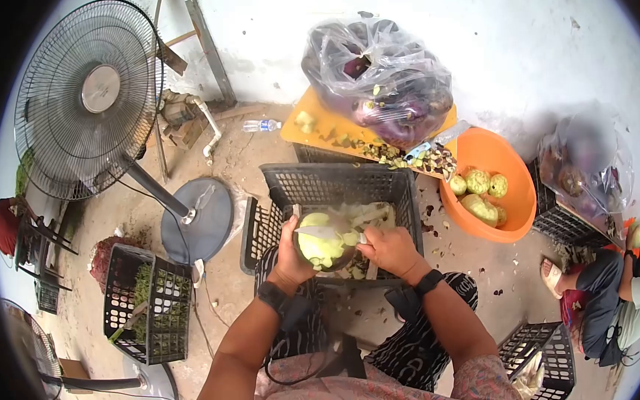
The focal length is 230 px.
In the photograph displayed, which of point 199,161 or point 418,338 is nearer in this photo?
point 418,338

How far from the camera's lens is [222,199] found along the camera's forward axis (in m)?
0.94

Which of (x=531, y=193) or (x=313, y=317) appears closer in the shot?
(x=313, y=317)

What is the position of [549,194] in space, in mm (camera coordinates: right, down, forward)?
(1030, -47, 627)

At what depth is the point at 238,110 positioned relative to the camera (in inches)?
49.38

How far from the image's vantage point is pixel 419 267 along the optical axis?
0.34 metres

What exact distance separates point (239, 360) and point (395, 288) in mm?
275

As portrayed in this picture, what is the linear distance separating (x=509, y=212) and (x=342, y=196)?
2.563ft

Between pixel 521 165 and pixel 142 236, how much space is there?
191.4cm

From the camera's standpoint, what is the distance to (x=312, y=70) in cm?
57.0

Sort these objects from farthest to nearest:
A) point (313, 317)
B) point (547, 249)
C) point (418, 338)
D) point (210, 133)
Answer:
point (210, 133) > point (547, 249) > point (313, 317) > point (418, 338)

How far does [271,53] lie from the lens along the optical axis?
949 millimetres

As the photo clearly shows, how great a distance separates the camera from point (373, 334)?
2.240ft

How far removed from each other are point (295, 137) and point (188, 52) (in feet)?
3.28

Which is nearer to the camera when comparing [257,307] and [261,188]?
[257,307]

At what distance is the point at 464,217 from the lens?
658mm

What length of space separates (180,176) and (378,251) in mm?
1169

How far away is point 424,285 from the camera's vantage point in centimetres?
32.5

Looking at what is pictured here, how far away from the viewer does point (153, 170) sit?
112.8 centimetres

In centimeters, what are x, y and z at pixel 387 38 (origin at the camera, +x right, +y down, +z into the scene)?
(18.7, -48.2, 52.3)

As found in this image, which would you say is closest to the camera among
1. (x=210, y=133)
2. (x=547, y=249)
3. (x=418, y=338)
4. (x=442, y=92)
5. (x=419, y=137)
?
(x=418, y=338)

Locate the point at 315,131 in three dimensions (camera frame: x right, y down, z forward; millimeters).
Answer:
(-17, -224, 727)

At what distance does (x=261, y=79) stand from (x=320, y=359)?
4.162 feet
